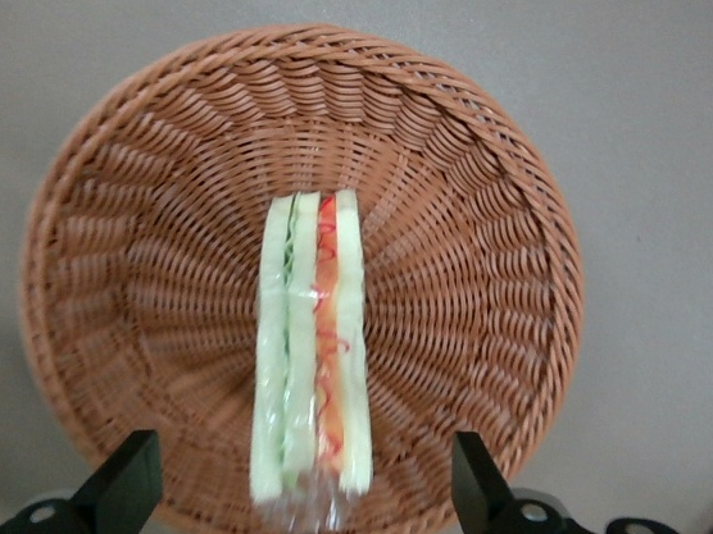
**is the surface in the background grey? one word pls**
Yes

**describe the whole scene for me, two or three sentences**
A round reddish-brown wicker basket sits on a plain grey surface, seen from above. Inside it is a sandwich in clear plastic wrap, with pale bread and green and red-orange fillings showing. Two dark gripper fingers poke in at the bottom edge of the frame.

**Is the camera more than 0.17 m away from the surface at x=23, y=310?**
Yes

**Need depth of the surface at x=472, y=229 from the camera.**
Measured from the camera, the surface at x=472, y=229 is 0.290 m away.

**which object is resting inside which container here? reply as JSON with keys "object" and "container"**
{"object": "sandwich", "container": "wicker basket"}

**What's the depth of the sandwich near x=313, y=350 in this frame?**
The sandwich near x=313, y=350 lies at roughly 0.222 m from the camera.

